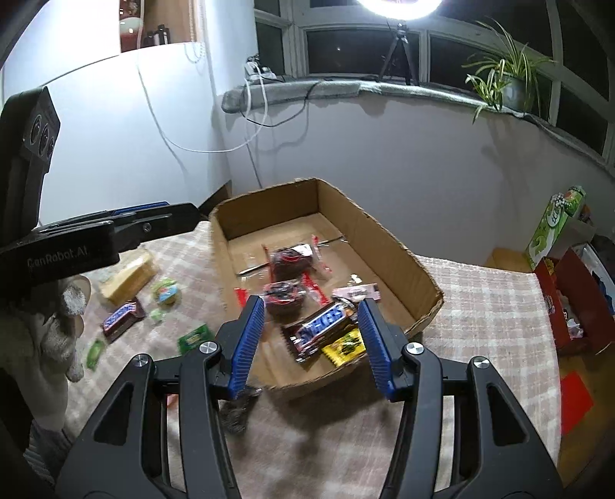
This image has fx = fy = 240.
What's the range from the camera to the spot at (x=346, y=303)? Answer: 0.226 metres
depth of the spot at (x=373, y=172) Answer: 0.626 metres
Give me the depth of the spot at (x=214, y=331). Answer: 0.231 metres
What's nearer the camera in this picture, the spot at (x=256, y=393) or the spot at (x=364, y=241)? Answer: the spot at (x=256, y=393)
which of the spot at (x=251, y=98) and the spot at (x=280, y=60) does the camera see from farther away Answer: the spot at (x=280, y=60)
